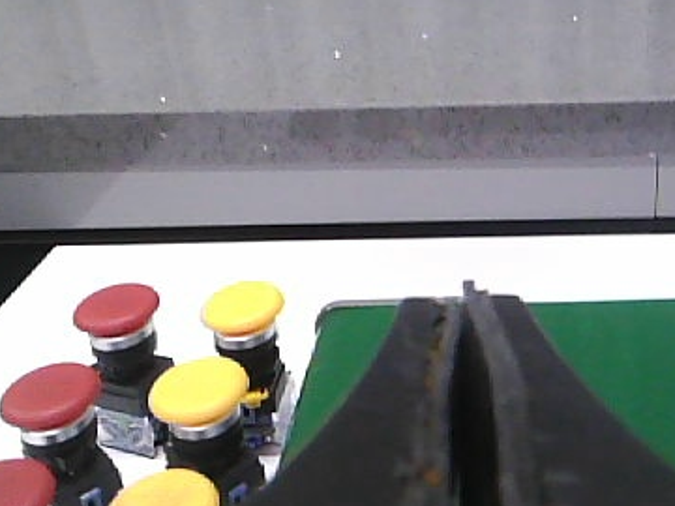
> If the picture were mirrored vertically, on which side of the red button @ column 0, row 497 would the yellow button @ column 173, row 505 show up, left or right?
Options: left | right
right
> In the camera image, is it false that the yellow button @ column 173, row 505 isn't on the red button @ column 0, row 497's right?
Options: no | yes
yes
